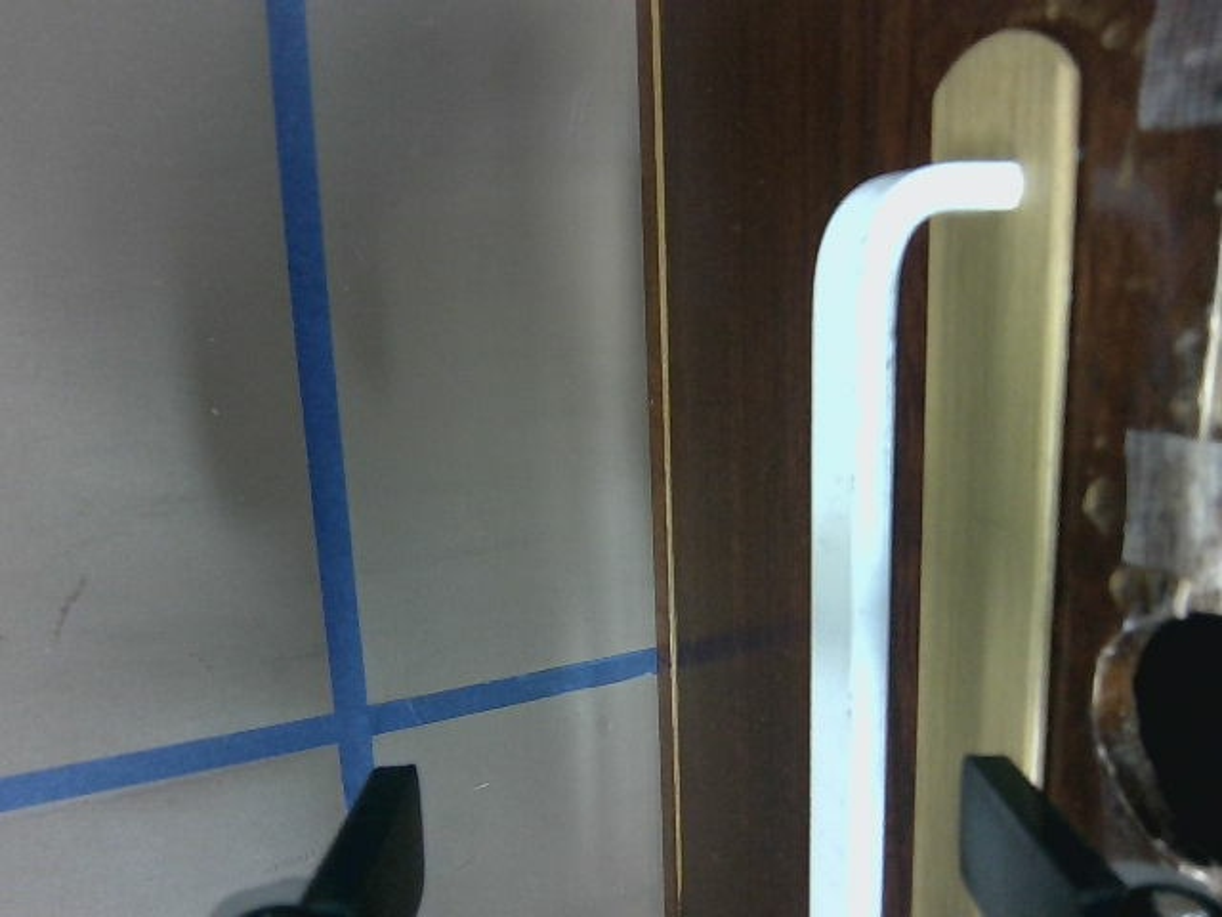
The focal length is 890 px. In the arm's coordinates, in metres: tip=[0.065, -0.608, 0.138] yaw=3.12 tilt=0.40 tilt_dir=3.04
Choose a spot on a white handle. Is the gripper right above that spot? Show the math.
White handle: at (871, 228)
Where the gripper would land: (495, 588)
Error right in the picture ≈ 0.021 m
Error up in the picture ≈ 0.094 m
Picture right, in the arm's axes = (cos(yaw), sin(yaw)) = (cos(3.12), sin(3.12)) = (-1.000, 0.022)
Picture up, in the arm's axes = (-sin(yaw), cos(yaw)) = (-0.022, -1.000)
Move = error right * picture right + error up * picture up = 0.021 * (-1.000, 0.022) + 0.094 * (-0.022, -1.000) = (-0.023, -0.094) m
New position = tip + move = (0.065, -0.608) + (-0.023, -0.094) = (0.042, -0.702) m
Length of the move = sqrt((-0.023)^2 + (-0.094)^2) = 0.097 m
Lined up (within 0.02 m)? 0.097 >= 0.02, so no
